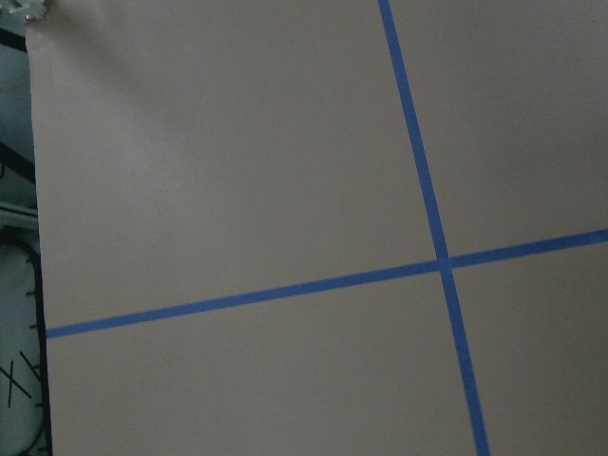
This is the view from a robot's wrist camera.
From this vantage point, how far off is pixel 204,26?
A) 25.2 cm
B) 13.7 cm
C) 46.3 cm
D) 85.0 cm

C)

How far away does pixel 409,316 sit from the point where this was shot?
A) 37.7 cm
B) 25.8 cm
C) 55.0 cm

A)

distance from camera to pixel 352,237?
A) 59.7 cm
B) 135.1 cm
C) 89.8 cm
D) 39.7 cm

D)

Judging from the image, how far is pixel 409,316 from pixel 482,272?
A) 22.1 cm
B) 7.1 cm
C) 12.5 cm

B)

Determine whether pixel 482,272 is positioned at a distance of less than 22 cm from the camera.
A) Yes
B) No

B)

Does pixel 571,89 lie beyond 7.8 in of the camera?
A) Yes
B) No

A)

